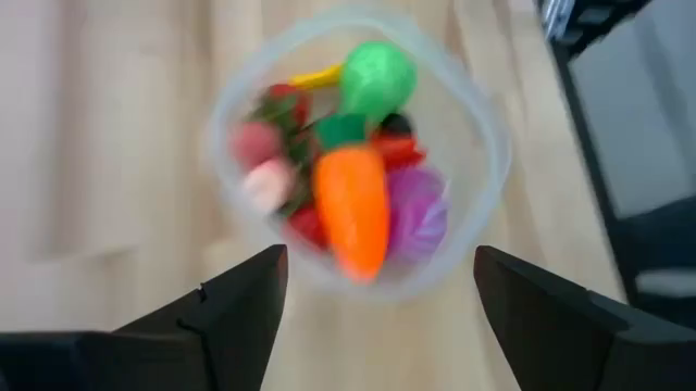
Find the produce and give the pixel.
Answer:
(353,196)

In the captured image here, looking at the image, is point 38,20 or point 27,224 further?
point 38,20

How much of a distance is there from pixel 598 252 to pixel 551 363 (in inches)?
7.76

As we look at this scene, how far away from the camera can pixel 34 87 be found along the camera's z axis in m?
0.160

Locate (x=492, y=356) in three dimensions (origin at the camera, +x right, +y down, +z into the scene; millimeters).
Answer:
(77, 86, 190)

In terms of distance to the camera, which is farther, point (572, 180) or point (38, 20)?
point (572, 180)

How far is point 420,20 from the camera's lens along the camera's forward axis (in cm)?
27.1

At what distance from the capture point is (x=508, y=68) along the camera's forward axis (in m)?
0.271

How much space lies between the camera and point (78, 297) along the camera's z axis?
14.7 cm

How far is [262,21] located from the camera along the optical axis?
0.760 feet

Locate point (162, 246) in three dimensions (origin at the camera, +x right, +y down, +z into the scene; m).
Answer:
(-0.086, 0.021, 0.159)

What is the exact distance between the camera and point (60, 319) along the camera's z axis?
0.474 ft

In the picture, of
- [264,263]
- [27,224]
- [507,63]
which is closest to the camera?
[264,263]

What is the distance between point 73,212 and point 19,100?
0.183ft

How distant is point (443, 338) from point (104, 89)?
0.710ft

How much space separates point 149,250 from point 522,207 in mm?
214

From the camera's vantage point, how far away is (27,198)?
0.148m

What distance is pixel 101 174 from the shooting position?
16.1 cm
